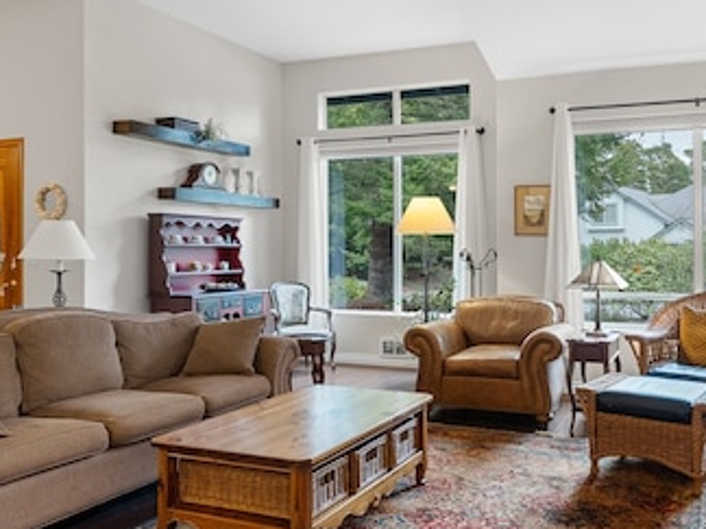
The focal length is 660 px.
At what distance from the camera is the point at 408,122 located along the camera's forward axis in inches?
253

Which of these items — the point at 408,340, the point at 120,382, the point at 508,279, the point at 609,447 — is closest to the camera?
the point at 609,447

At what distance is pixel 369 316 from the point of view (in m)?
6.61

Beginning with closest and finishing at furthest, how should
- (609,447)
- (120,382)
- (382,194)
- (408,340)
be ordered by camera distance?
(609,447), (120,382), (408,340), (382,194)

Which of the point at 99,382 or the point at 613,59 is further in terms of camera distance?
the point at 613,59

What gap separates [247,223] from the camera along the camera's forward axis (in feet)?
22.0

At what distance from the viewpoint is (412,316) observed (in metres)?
6.38

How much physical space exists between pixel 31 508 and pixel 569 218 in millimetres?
4001

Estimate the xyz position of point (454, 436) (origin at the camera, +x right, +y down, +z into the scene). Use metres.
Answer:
(0.65, 1.07, 4.06)

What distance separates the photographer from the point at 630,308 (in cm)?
510

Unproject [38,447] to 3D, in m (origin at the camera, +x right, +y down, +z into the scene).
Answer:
(-1.18, 0.70, 2.81)

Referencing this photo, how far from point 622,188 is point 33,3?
4733 millimetres

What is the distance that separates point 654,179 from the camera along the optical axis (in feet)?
16.4

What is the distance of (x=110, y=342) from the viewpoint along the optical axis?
3.75 meters

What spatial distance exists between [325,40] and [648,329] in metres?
3.91

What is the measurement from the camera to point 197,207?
19.9 ft

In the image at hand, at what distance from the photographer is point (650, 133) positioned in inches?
196

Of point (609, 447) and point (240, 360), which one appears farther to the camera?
point (240, 360)

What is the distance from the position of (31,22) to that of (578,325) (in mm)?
4759

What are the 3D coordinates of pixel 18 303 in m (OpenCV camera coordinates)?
(-2.45, 0.29, 5.49)

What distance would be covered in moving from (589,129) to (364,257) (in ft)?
8.51

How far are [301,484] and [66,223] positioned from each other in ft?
8.74
